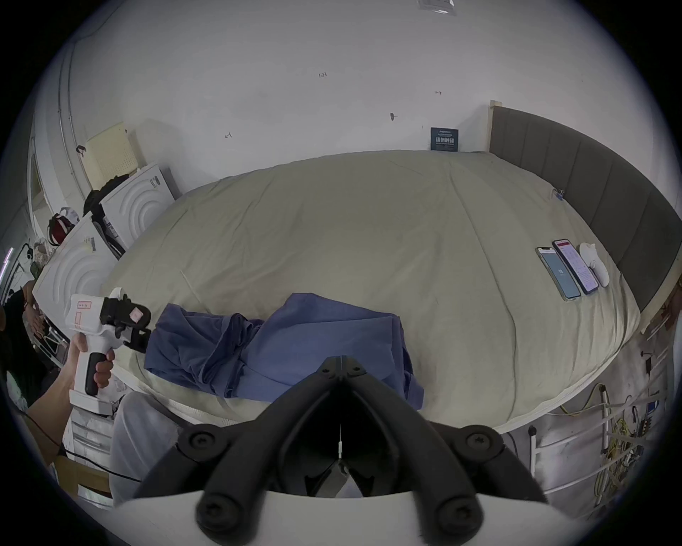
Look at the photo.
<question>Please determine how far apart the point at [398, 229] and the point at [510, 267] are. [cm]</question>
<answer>24.5 cm</answer>
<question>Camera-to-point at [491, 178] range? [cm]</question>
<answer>54.6 cm</answer>
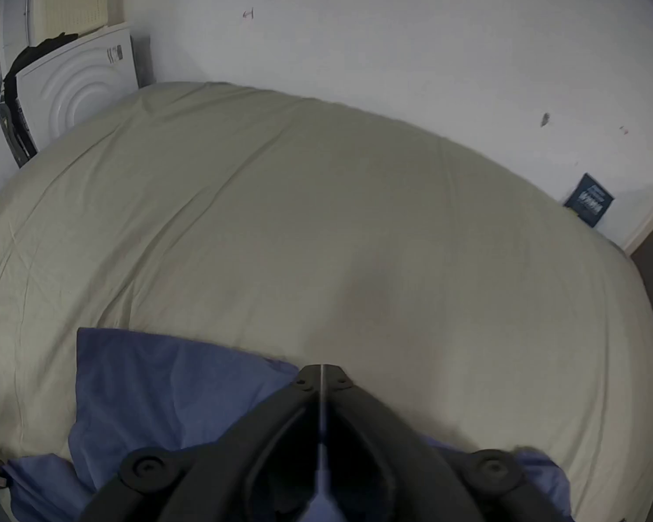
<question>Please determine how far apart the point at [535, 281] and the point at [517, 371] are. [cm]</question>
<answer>15.4 cm</answer>
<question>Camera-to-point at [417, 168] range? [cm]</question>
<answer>40.9 cm</answer>
